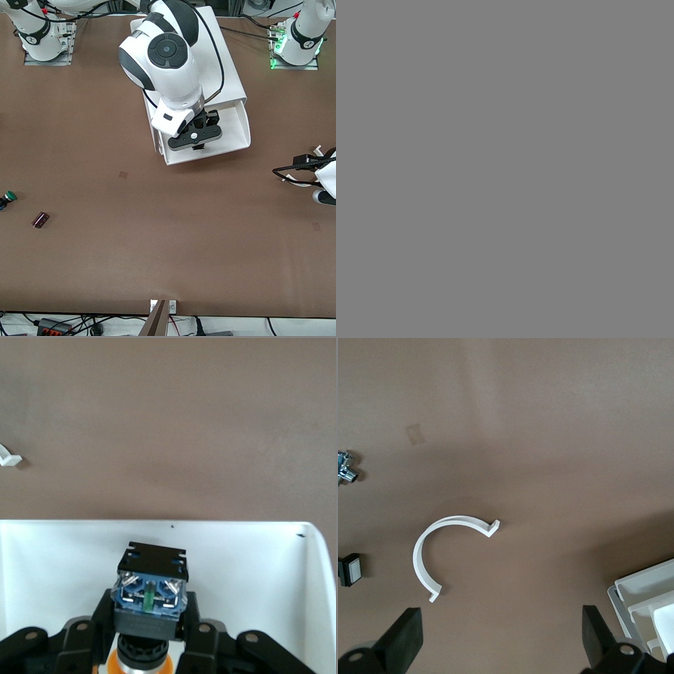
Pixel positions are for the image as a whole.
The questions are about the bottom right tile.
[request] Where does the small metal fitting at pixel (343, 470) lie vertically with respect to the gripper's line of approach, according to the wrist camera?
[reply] up 3.9 in
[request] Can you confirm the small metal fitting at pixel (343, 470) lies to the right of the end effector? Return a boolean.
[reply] false
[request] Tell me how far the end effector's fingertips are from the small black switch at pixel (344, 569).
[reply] around 16.5 in
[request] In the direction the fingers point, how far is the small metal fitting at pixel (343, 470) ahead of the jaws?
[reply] around 10.6 in
